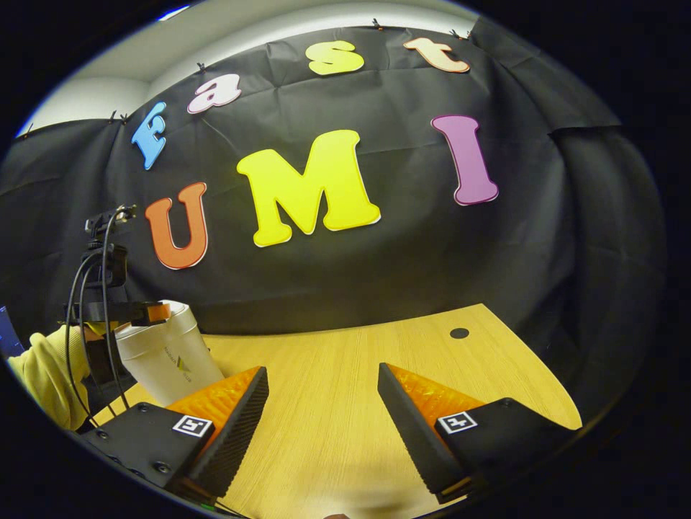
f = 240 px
Camera-to-pixel [347, 331] range in metres?
=> 0.699
Depth estimate for pixel [338, 404], please. Give it in metres.
=> 0.387
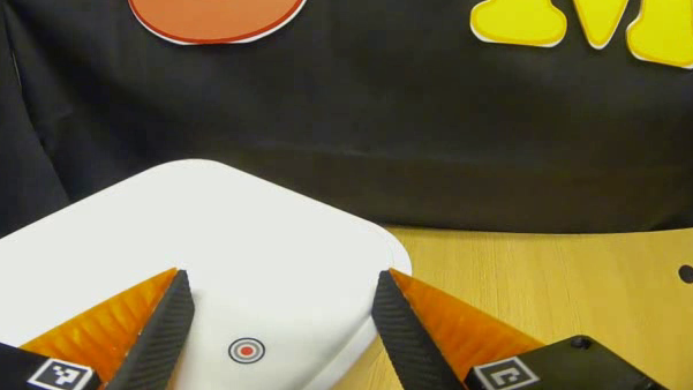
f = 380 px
Camera-to-pixel [394, 75] range in metres?
=> 0.396
Depth estimate for pixel [322, 77], please. Give it in metres.
=> 0.404
